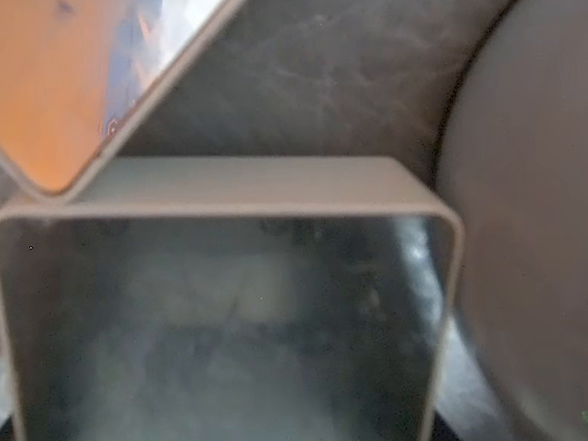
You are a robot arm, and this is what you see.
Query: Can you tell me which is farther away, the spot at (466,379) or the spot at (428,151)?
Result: spot at (466,379)
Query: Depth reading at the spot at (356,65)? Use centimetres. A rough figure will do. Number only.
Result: 8
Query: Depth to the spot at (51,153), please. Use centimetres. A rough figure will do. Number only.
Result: 6
